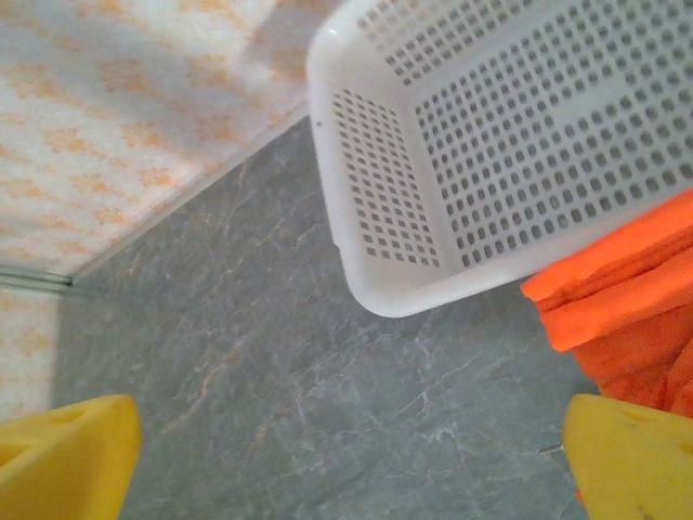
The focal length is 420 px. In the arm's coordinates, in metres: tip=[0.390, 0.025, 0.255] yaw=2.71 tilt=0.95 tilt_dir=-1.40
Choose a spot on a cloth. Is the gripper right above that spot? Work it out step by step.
Cloth: at (614, 303)
Where the gripper would land: (583, 388)
Offset right in the image ~ 0.037 m
Offset up in the image ~ 0.039 m
Image right, in the arm's axes = (cos(yaw), sin(yaw)) = (cos(2.71), sin(2.71)) = (-0.908, 0.418)
Image up, in the arm's axes = (-sin(yaw), cos(yaw)) = (-0.418, -0.908)
Move = offset right * image right + offset up * image up = 0.037 * (-0.908, 0.418) + 0.039 * (-0.418, -0.908) = (-0.050, -0.020) m
Target = tip + move = (0.390, 0.025) + (-0.050, -0.020) = (0.340, 0.005) m
Distance to move = sqrt((-0.050)**2 + (-0.020)**2) = 0.054 m
Lined up (within 0.02 m)? 0.054 >= 0.02, so no
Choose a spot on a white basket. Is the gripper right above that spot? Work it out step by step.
White basket: at (492, 134)
Where the gripper would land: (583, 388)
Offset right in the image ~ -0.040 m
Offset up in the image ~ 0.201 m
Image right, in the arm's axes = (cos(yaw), sin(yaw)) = (cos(2.71), sin(2.71)) = (-0.908, 0.418)
Image up, in the arm's axes = (-sin(yaw), cos(yaw)) = (-0.418, -0.908)
Move = offset right * image right + offset up * image up = -0.040 * (-0.908, 0.418) + 0.201 * (-0.418, -0.908) = (-0.048, -0.199) m
Target = tip + move = (0.390, 0.025) + (-0.048, -0.199) = (0.342, -0.174) m
Distance to move = sqrt((-0.048)**2 + (-0.199)**2) = 0.205 m
Lined up (within 0.02 m)? 0.205 >= 0.02, so no
